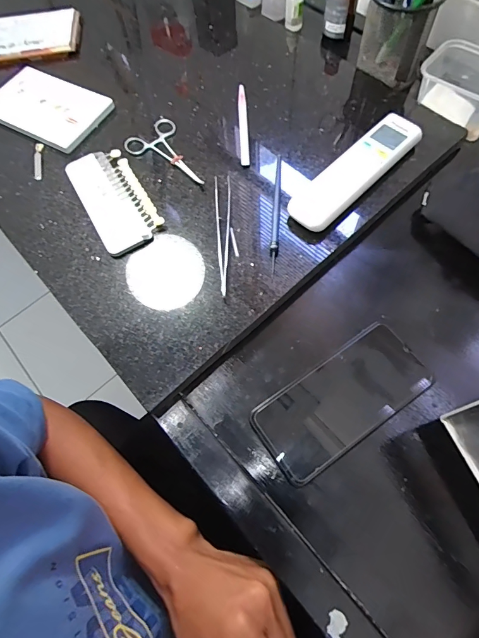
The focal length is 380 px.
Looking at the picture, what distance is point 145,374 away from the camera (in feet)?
1.136

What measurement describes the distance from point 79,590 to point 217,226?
32.8 cm

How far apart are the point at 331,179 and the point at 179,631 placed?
429mm

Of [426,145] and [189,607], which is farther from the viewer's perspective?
[426,145]

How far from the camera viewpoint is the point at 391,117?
0.434 meters

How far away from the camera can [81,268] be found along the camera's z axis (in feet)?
1.303

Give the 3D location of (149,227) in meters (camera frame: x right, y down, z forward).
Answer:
(-0.097, -0.098, 0.407)

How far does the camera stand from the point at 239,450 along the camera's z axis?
342 mm

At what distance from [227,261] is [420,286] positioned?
0.754ft

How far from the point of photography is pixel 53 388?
1.548 metres

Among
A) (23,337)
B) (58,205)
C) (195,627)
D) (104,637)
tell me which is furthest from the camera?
(23,337)

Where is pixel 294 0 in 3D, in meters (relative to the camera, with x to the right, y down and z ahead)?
(0.079, -0.452, 0.539)

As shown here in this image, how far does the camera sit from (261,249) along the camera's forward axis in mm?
393

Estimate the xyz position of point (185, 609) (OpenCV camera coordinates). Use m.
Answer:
(-0.042, 0.226, 0.294)

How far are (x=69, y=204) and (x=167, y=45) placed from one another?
1.972ft

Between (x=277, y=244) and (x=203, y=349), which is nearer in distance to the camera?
(x=203, y=349)

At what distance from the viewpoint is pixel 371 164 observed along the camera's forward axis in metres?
0.402

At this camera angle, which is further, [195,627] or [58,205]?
[58,205]

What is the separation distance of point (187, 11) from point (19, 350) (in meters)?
1.181

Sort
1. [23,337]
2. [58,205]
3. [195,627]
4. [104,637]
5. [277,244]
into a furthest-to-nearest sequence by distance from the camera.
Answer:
1. [23,337]
2. [58,205]
3. [277,244]
4. [195,627]
5. [104,637]

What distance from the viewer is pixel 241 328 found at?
361 mm

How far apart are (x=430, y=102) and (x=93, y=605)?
611mm

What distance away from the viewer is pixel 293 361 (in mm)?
367
